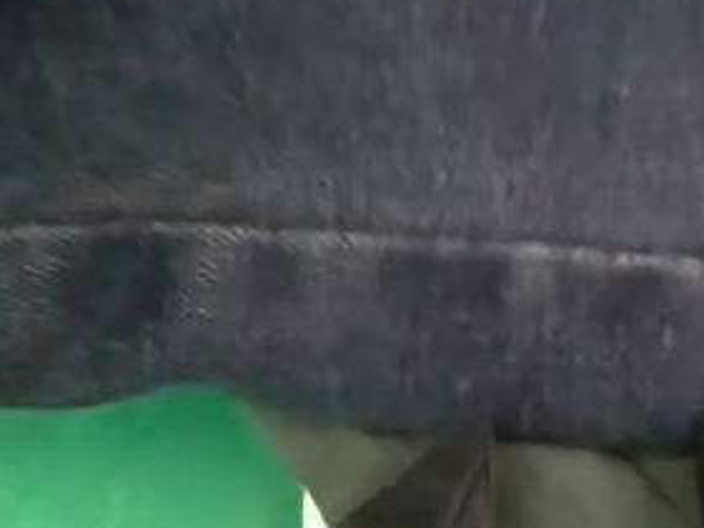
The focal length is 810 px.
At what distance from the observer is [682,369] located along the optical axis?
10.0 cm

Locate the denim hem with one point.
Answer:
[517, 296]

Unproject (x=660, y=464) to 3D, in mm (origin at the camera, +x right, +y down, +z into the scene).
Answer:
(42, 27, 104)

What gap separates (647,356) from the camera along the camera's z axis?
0.101 metres

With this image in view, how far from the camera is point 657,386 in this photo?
101mm

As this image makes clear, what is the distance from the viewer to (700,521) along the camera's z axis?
101 millimetres

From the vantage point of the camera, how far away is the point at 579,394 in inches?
4.07

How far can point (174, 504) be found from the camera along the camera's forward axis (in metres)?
0.142

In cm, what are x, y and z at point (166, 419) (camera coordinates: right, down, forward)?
(-3.0, 2.6, 14.3)

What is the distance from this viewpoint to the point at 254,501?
144 mm

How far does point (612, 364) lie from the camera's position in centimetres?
10.1
